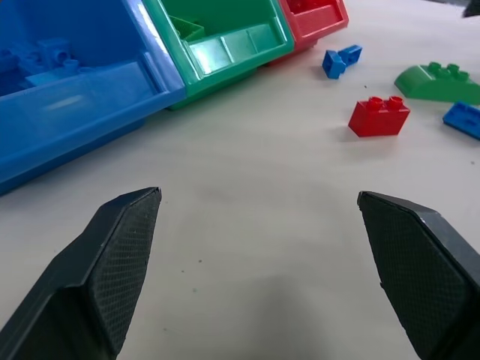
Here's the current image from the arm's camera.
> Width across the red block at 377,116, please. Answer in m. Answer in a sentence.
To fit around the red block at 377,116, the fingers should spread 0.025 m.
> The red block at 377,116: how long in m? Answer in a sentence.
At full length, the red block at 377,116 measures close to 0.036 m.
> What's the straight distance from the red block at 377,116 over to the blue block at 462,116 in m? Answer in a sentence.
A straight line from the red block at 377,116 to the blue block at 462,116 would be 0.078 m long.
